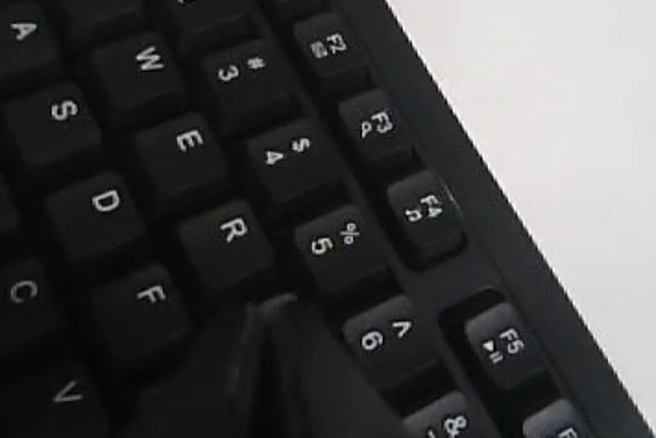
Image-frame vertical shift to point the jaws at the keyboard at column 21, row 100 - Up
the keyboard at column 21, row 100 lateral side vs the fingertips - Left
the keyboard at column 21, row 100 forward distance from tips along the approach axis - 6.0 centimetres
